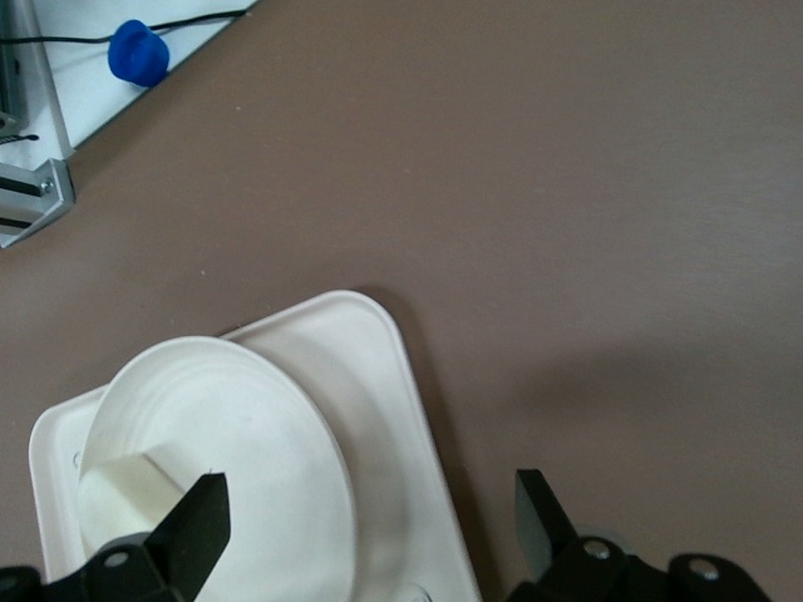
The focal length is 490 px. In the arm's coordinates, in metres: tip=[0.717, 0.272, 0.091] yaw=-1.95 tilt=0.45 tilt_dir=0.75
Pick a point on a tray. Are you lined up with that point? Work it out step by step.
Tray: at (388, 365)
Going straight down, the gripper lands at: (453, 430)
Offset right in the image ≈ -0.033 m
Offset up in the image ≈ 0.033 m
Image right, in the arm's axes = (cos(yaw), sin(yaw)) = (cos(-1.95), sin(-1.95)) = (-0.370, -0.929)
Image up, in the arm's axes = (-sin(yaw), cos(yaw)) = (0.929, -0.370)
Move = offset right × image right + offset up × image up = -0.033 × (-0.370, -0.929) + 0.033 × (0.929, -0.370) = (0.043, 0.018) m
New position = tip + move = (0.717, 0.272) + (0.043, 0.018) = (0.760, 0.290) m
Length of the move = √(0.043² + 0.018²) = 0.047 m
Lined up (within 0.02 m)? 0.047 ≥ 0.02, so no
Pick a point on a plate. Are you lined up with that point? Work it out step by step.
Plate: at (239, 413)
Going straight down, the gripper lands at: (453, 430)
Offset right in the image ≈ -0.131 m
Offset up in the image ≈ 0.004 m
Image right, in the arm's axes = (cos(yaw), sin(yaw)) = (cos(-1.95), sin(-1.95)) = (-0.370, -0.929)
Image up, in the arm's axes = (-sin(yaw), cos(yaw)) = (0.929, -0.370)
Move = offset right × image right + offset up × image up = -0.131 × (-0.370, -0.929) + 0.004 × (0.929, -0.370) = (0.052, 0.120) m
New position = tip + move = (0.717, 0.272) + (0.052, 0.120) = (0.769, 0.392) m
Length of the move = √(0.052² + 0.120²) = 0.131 m
Lined up (within 0.02 m)? 0.131 ≥ 0.02, so no
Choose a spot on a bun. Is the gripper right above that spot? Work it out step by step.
Bun: at (124, 487)
Going straight down, the gripper lands at: (453, 430)
Offset right in the image ≈ -0.196 m
Offset up in the image ≈ -0.039 m
Image right, in the arm's axes = (cos(yaw), sin(yaw)) = (cos(-1.95), sin(-1.95)) = (-0.370, -0.929)
Image up, in the arm's axes = (-sin(yaw), cos(yaw)) = (0.929, -0.370)
Move = offset right × image right + offset up × image up = -0.196 × (-0.370, -0.929) + (-0.039) × (0.929, -0.370) = (0.036, 0.197) m
New position = tip + move = (0.717, 0.272) + (0.036, 0.197) = (0.753, 0.469) m
Length of the move = √(0.036² + 0.197²) = 0.200 m
Lined up (within 0.02 m)? 0.200 ≥ 0.02, so no
